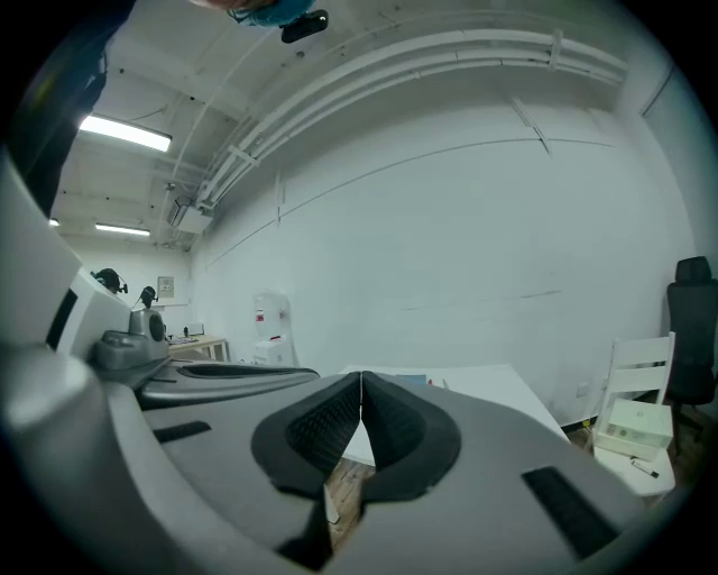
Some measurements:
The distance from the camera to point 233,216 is 219.6 cm.
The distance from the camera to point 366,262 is 121.0 cm.
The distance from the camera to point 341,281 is 130.1 cm.
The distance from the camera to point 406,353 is 106.8 cm.
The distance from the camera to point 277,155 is 176.7 cm.
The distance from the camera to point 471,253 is 90.1 cm.
